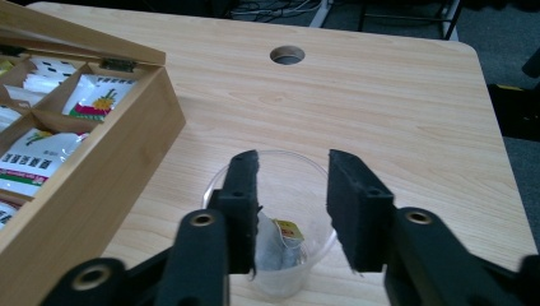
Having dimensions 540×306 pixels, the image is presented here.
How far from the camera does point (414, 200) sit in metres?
0.241

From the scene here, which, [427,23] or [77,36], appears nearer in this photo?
[77,36]

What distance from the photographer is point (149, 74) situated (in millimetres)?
249

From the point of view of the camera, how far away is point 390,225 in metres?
0.072

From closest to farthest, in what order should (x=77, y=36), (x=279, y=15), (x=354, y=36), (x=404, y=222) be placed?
(x=404, y=222) < (x=77, y=36) < (x=354, y=36) < (x=279, y=15)

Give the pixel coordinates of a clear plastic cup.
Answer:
(270, 235)

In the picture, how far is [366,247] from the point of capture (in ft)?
0.250

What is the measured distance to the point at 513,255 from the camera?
208 millimetres

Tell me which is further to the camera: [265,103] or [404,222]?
[265,103]

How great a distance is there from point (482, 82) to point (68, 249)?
454 millimetres

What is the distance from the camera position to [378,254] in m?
0.077

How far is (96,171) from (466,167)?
319mm

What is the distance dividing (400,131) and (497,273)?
0.252 m

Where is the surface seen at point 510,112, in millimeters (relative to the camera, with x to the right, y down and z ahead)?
(1052, -175, 1202)

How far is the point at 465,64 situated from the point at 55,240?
18.51 inches

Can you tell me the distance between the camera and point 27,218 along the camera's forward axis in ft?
0.529

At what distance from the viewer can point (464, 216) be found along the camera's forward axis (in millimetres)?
230

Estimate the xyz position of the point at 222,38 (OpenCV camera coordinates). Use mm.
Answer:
(-74, -177, 430)
